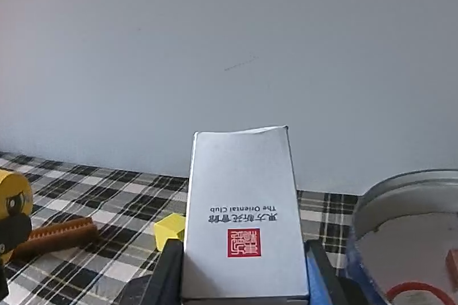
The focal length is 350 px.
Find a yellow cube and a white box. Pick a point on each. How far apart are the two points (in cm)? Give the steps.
Yellow cube: pixel (172, 227), depth ≈ 28.0 cm
White box: pixel (244, 266), depth ≈ 10.7 cm
Difference in the image plane ≈ 6.2 cm
Depth difference = 28.0 − 10.7 = 17.3 cm
Total distance = √(difference in the image plane² + depth difference²) = √(6.2² + 17.3²) = 18.4 cm
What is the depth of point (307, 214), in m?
0.35
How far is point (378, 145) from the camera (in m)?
0.37
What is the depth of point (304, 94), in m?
0.37
